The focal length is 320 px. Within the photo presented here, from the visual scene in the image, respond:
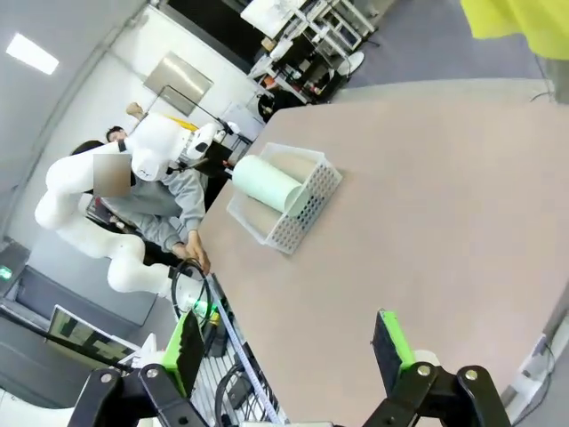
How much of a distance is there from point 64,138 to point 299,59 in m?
3.241

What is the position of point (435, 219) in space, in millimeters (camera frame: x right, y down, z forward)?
(209, -7, 418)

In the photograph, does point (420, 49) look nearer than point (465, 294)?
No

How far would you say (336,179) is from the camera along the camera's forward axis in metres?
0.639

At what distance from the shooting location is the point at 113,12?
2.808m

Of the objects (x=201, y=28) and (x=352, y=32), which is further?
(x=201, y=28)

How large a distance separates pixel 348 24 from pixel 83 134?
365.4cm

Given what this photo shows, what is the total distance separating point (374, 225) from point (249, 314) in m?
0.329

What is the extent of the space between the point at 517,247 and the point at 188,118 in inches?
175.24

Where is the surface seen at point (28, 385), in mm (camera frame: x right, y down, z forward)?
(-2821, 1772, 2373)

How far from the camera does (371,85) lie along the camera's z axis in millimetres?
2690

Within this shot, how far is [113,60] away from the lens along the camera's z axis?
3551 mm

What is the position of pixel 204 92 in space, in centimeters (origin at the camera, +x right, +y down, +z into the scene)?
(-113.7, -185.0, 416.2)

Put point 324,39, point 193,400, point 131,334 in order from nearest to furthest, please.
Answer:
point 193,400
point 324,39
point 131,334

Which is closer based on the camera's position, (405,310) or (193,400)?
(405,310)

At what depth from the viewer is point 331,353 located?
441 mm

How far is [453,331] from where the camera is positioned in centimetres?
31.8

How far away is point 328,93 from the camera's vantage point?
3171 mm

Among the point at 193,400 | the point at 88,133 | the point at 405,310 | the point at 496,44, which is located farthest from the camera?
the point at 88,133

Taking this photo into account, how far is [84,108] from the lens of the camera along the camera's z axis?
11.682 ft

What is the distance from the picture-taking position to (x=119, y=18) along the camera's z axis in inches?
121.76

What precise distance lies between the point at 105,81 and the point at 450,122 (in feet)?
14.741

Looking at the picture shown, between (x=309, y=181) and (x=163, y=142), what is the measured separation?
35.6 centimetres
